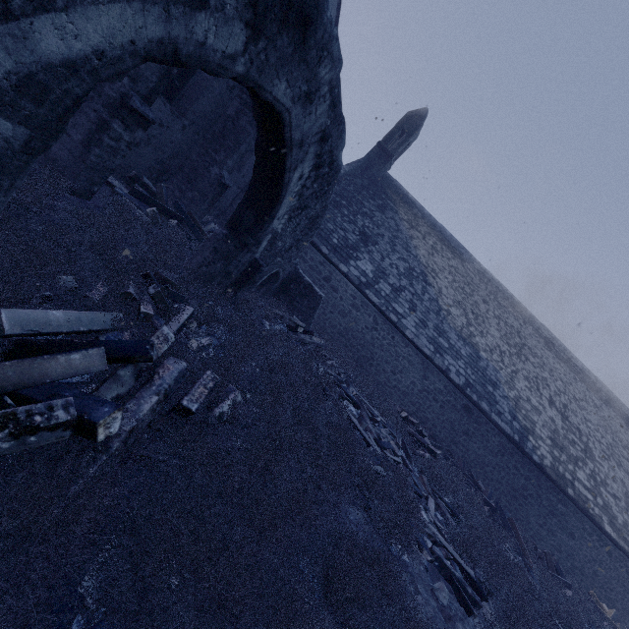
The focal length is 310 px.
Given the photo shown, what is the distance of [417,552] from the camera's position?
206 inches

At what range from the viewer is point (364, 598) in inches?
144

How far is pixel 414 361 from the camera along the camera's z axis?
45.3 feet

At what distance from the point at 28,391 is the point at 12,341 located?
725mm

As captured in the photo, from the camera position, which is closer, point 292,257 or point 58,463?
point 58,463

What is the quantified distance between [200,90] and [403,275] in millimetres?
10860

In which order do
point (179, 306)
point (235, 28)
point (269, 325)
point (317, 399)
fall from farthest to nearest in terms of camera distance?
point (269, 325), point (317, 399), point (179, 306), point (235, 28)

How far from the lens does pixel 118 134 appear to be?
237 inches

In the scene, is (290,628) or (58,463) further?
(290,628)

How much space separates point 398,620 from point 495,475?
1283cm

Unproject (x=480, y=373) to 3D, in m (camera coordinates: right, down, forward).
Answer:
(7.59, 2.73, 14.41)

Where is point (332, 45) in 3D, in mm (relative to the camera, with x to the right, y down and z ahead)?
(243, -3596, 4207)

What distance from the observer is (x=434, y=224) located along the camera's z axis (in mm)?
19062

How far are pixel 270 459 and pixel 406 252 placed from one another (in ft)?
47.2

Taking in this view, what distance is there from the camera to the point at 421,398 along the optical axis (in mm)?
13906

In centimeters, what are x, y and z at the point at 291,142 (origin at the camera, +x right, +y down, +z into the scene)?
(-38, -286, 524)

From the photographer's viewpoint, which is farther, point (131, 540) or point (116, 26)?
point (116, 26)

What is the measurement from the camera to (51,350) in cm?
282

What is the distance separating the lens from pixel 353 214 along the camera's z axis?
624 inches

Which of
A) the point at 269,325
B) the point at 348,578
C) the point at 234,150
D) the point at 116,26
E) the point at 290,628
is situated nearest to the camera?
the point at 116,26

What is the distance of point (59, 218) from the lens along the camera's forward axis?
529 centimetres

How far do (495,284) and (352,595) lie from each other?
19516 millimetres

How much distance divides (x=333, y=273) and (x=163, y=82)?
9020mm
